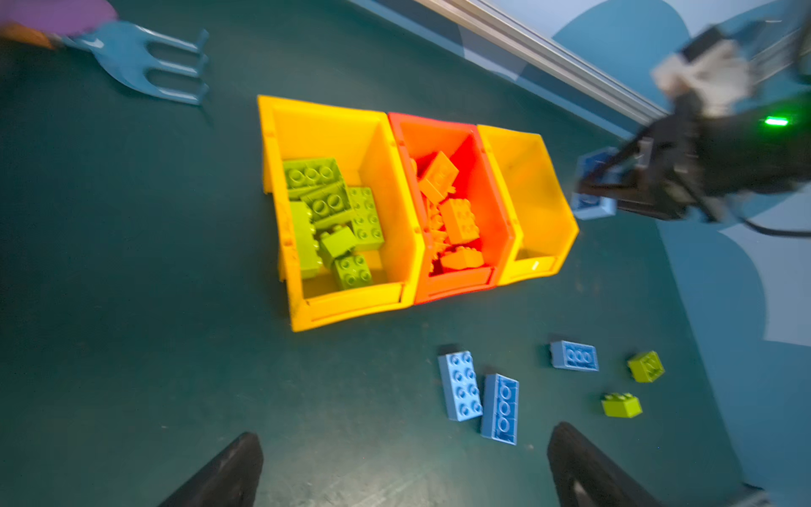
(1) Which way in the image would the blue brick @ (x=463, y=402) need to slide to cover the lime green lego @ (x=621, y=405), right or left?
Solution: right
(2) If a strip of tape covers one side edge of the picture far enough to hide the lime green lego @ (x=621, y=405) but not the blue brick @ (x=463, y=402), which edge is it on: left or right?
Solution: right
